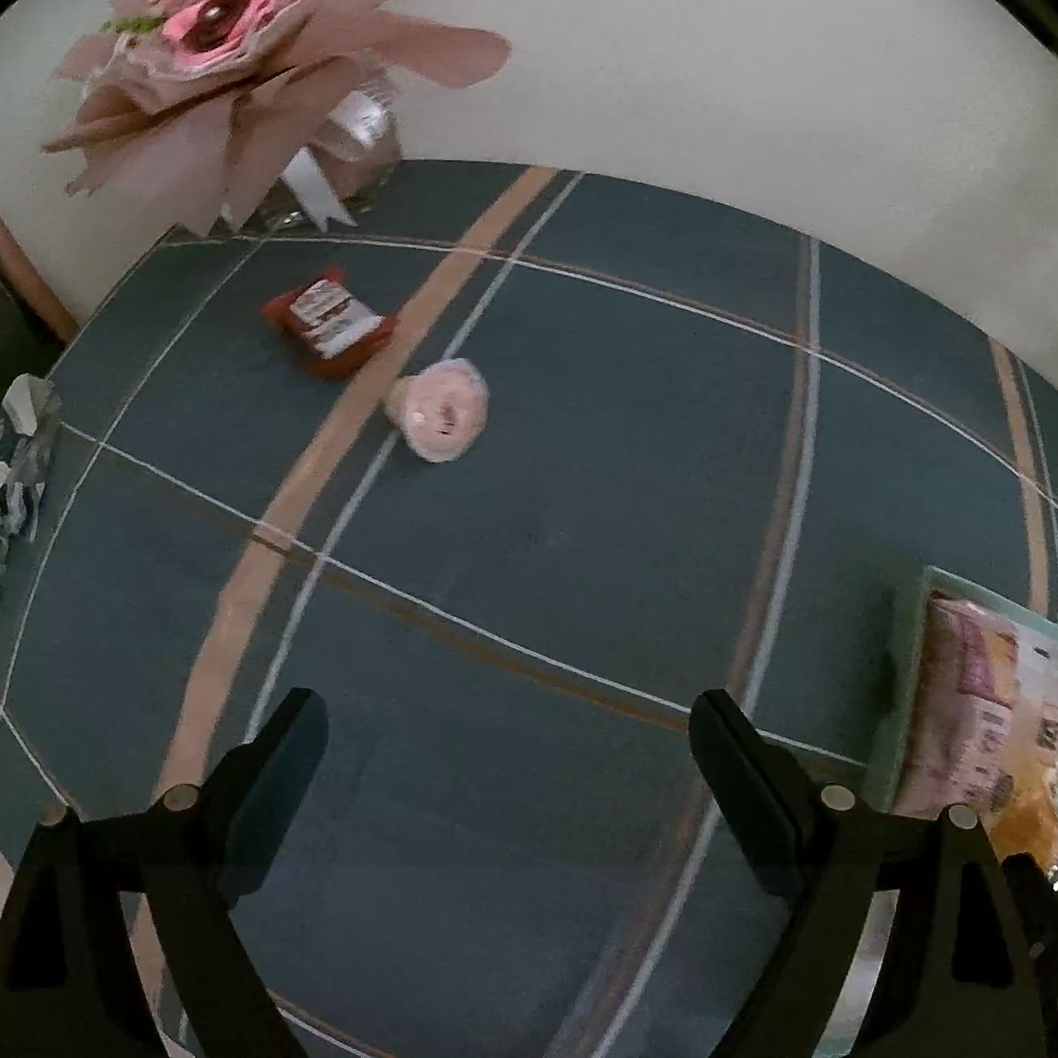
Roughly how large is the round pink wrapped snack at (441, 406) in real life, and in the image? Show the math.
Physical span ≈ 3.9 cm
Edges: (418, 373), (469, 446)
Apparent span = √((469 - 418)² + (446 - 373)²) = 89 px
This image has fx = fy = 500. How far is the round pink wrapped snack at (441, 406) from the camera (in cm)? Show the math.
Depth = focal length × physical span / apparent span = 500 × 3.9 / 89 = 21.9 cm
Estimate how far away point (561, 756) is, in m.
0.165
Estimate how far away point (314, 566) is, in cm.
19.8
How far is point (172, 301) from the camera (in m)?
0.293
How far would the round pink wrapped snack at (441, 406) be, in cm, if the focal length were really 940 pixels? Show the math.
Depth = focal length × physical span / apparent span = 940 × 3.9 / 89 = 41.2 cm
